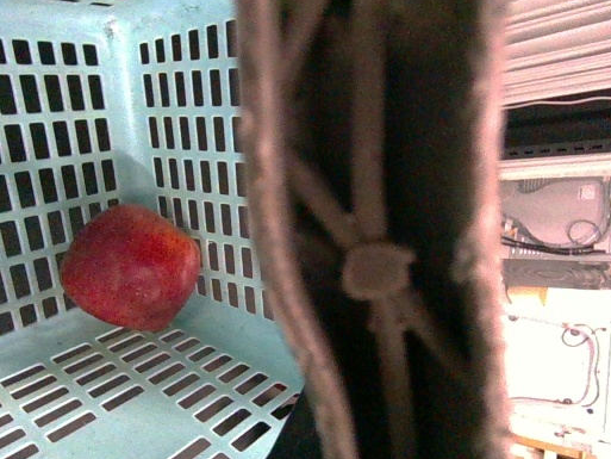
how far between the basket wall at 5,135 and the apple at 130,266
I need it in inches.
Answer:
That's roughly 4.0 inches.
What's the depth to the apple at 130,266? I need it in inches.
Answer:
That's 10.7 inches.
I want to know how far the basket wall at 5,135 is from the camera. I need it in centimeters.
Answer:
That's 27.2 centimeters.
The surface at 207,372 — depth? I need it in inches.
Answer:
The depth is 11.5 inches.
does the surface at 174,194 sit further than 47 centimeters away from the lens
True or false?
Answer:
false
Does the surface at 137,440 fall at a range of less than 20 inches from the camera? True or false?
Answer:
true
